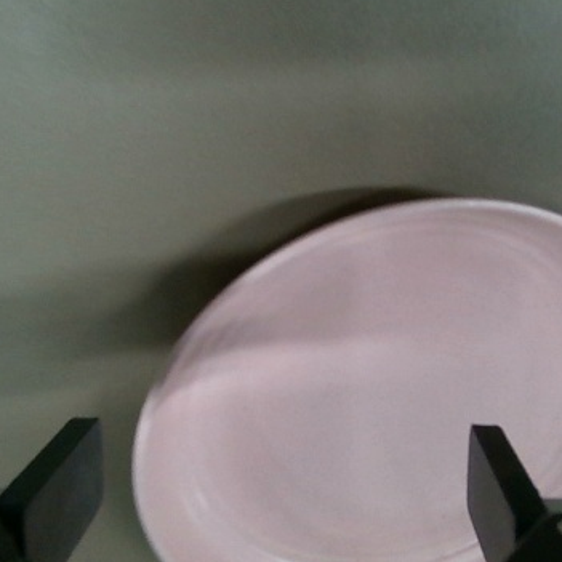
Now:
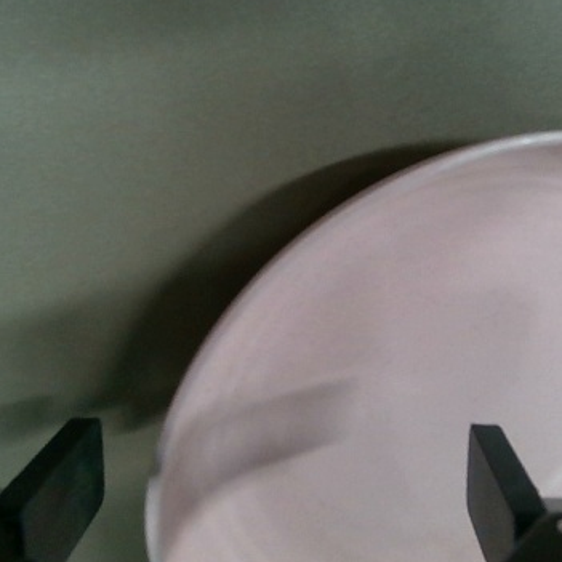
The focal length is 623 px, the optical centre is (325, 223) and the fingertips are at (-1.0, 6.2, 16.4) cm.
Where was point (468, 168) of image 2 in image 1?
[435, 214]
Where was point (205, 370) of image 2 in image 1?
[196, 339]
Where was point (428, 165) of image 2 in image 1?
[403, 206]
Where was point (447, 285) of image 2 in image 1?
[403, 304]
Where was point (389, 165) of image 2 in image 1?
[373, 200]
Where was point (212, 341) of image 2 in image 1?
[204, 315]
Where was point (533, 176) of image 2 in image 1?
[487, 231]
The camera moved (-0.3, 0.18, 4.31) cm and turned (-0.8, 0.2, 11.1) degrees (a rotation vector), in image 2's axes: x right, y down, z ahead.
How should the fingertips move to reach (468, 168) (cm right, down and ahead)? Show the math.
In image 1: (435, 214)
Lens distortion: small
With the camera's turn undone = (435, 214) rotated by (0.8, -0.2, -11.1) degrees = (428, 185)
Disparity in x = 428 - 468 = -40 px
Pixels from centre = 428 - 325 = 103 px
Depth = (focal length * move right - pixels from centre * move ahead) / disparity = (623 * (-0.3) - 103 * 4.31) / (-40) = (-186.9 - 443.93) / (-40) = -630.83 / (-40) = 15.8 cm
Right of the camera = (x - centre x) * depth / focal length = (468 - 325) * 15.8 / 623 = 3.6 cm
Down from the camera = (y - centre y) * depth / focal length = (168 - 223) * 15.8 / 623 = -1.4 cm
From the fingertips = (right, down, depth) - fingertips = (3.6, -1.4, 15.8) - (-1.0, 6.2, 16.4) = (4.6, -7.6, -0.6) cm
Between the fingers? no
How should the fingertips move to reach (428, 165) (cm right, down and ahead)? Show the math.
In image 1: (403, 206)
Lens distortion: small
With the camera's turn undone = (403, 206) rotated by (0.8, -0.2, -11.1) degrees = (395, 183)
Disparity in x = 395 - 428 = -33 px
Pixels from centre = 395 - 325 = 70 px
Depth = (focal length * move right - pixels from centre * move ahead) / disparity = (623 * (-0.3) - 70 * 4.31) / (-33) = (-186.9 - 301.7) / (-33) = -488.6 / (-33) = 14.8 cm
Right of the camera = (x - centre x) * depth / focal length = (428 - 325) * 14.8 / 623 = 2.4 cm
Down from the camera = (y - centre y) * depth / focal length = (165 - 223) * 14.8 / 623 = -1.4 cm
From the fingertips = (right, down, depth) - fingertips = (2.4, -1.4, 14.8) - (-1.0, 6.2, 16.4) = (3.4, -7.6, -1.6) cm
Between the fingers? no
